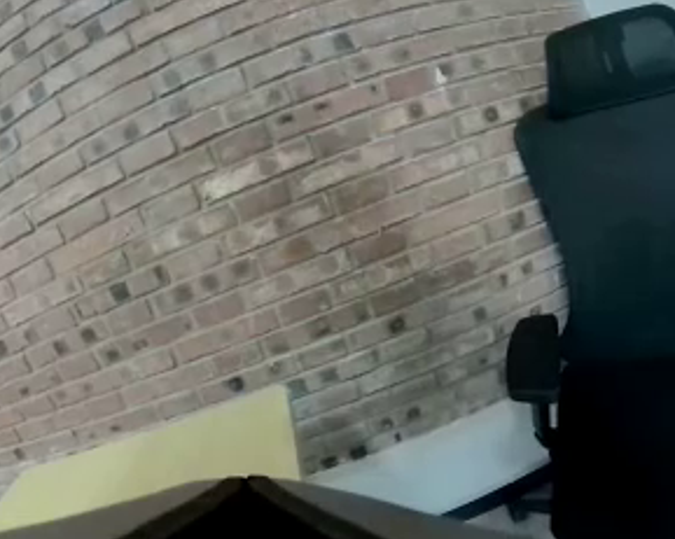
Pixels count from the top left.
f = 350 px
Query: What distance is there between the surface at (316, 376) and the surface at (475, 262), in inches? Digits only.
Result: 17
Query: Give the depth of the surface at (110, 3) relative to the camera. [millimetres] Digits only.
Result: 533
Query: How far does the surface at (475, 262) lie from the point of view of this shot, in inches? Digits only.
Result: 32
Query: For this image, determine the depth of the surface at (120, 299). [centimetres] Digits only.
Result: 65
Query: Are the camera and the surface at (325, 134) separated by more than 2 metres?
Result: No.
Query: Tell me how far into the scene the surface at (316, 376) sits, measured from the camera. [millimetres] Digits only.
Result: 777
